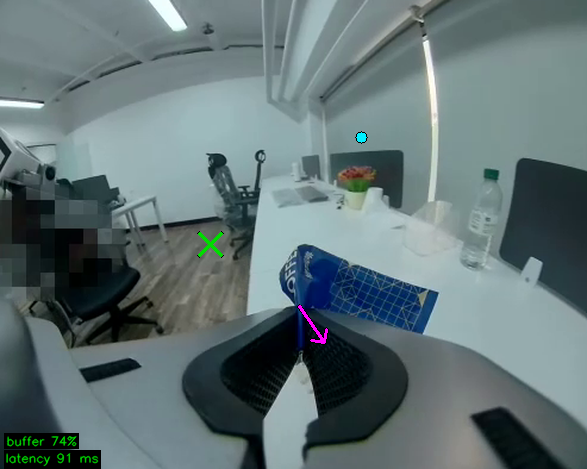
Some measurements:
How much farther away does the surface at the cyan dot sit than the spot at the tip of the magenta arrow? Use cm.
126cm
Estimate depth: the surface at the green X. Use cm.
238cm
